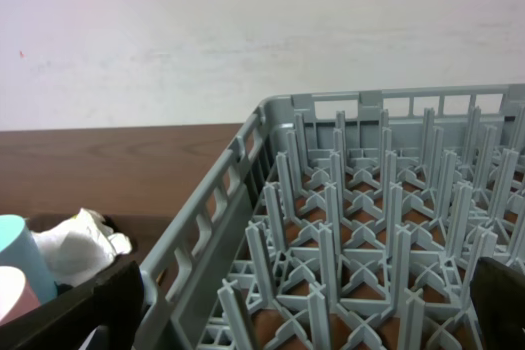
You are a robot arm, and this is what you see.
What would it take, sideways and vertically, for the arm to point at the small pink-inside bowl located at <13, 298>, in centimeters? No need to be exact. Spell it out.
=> nineteen centimetres to the left; nine centimetres down
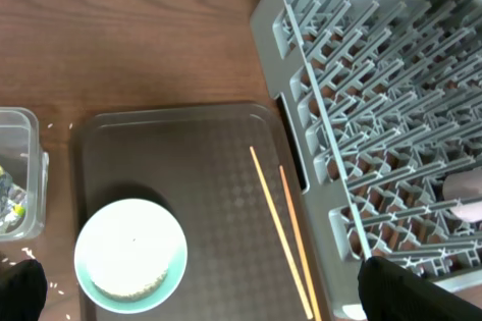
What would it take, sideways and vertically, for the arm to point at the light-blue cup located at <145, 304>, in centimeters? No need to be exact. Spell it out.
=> six centimetres to the left; twenty-two centimetres down
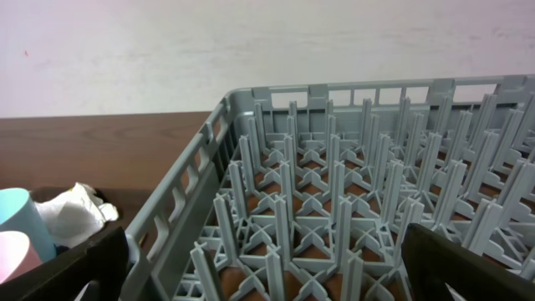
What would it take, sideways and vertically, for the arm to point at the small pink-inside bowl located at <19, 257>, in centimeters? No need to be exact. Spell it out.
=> nineteen centimetres to the left; nine centimetres down
